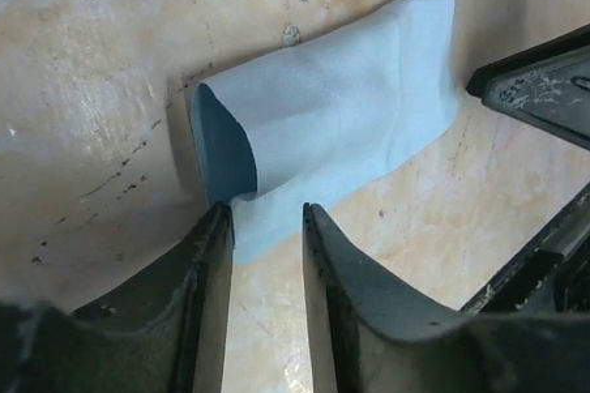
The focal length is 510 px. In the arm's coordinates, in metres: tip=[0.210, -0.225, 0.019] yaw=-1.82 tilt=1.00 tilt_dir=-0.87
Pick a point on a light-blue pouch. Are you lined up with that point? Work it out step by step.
Light-blue pouch: at (342, 105)
Going straight down, the gripper lands at: (251, 212)
Gap right in the image: about 0.029 m
Gap up in the image: about 0.032 m
Image right, in the arm's axes = (cos(yaw), sin(yaw)) = (cos(-1.82), sin(-1.82)) = (-0.247, -0.969)
Image up, in the arm's axes = (-sin(yaw), cos(yaw)) = (0.969, -0.247)
Move = gap right * image right + gap up * image up = 0.029 * (-0.247, -0.969) + 0.032 * (0.969, -0.247) = (0.024, -0.036) m
Goal = tip + move = (0.210, -0.225) + (0.024, -0.036) = (0.234, -0.261) m
Length of the move = sqrt(0.024^2 + (-0.036)^2) = 0.043 m
Lined up (within 0.02 m)? 0.043 >= 0.02, so no
